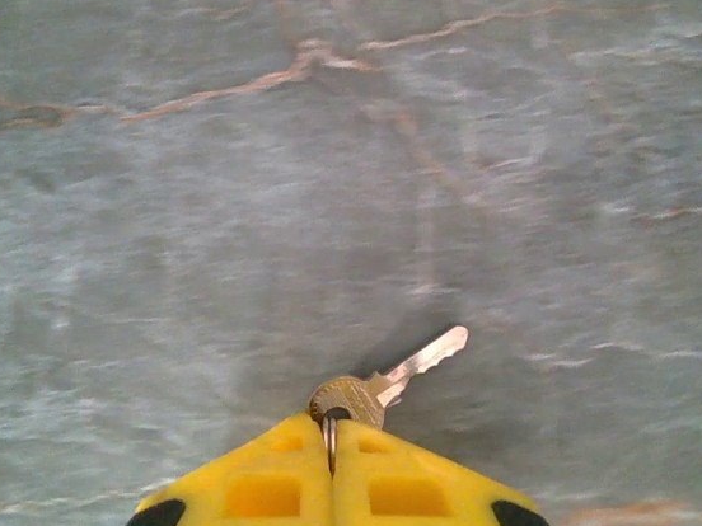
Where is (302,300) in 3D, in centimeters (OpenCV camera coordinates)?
(-1.0, 0.7, 9.8)

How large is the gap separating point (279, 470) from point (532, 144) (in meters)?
0.075

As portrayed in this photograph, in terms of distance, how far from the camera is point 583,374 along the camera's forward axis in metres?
0.094

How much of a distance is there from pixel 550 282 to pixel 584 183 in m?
0.020

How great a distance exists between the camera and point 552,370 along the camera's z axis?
0.094 m

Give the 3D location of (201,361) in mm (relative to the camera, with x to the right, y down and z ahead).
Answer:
(-30, 20, 98)

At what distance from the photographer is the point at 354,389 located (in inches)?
3.69

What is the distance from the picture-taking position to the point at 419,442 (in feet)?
0.311

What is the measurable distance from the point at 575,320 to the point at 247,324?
6.3 cm

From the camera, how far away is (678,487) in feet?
0.301

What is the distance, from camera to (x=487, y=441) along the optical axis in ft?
0.309

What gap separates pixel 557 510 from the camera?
0.092m

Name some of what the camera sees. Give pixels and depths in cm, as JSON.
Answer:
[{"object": "key", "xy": [389, 381], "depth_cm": 9.4}]

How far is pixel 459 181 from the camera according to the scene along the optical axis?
0.321 ft

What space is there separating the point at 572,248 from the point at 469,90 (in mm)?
37
